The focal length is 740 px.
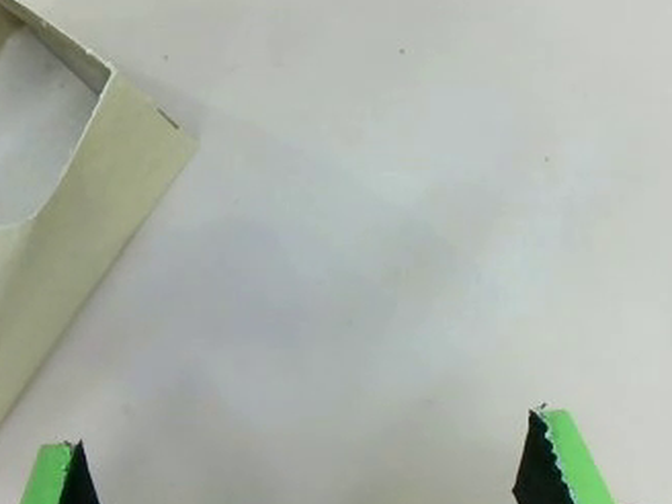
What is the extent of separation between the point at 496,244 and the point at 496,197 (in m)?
0.015

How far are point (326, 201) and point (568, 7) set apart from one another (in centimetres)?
11.0

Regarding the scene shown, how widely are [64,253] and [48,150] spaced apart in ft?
0.199

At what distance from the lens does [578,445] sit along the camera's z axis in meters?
0.120

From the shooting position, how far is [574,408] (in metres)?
0.233

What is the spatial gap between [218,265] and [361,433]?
0.073 meters

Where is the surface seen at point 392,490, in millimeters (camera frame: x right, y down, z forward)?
(19, 78, 235)

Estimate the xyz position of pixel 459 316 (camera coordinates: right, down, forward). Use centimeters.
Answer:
(4.0, 2.1, 23.8)

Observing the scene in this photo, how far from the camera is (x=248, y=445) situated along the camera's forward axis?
23.8 cm

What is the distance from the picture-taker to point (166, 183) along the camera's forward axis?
24.5cm

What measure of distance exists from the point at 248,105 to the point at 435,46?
0.066 m

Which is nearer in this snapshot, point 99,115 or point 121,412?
point 99,115

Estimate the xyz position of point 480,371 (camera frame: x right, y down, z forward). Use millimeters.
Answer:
(47, 38, 236)

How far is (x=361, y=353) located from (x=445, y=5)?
121 millimetres

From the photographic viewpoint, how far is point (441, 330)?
238 mm

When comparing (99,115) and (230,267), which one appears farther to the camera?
(230,267)

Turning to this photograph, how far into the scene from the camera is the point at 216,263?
0.243 meters

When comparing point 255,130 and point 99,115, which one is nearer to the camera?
point 99,115

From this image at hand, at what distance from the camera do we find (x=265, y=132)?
24.6 cm

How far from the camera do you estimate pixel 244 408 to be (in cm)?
23.9

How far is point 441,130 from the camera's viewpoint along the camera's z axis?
242 millimetres
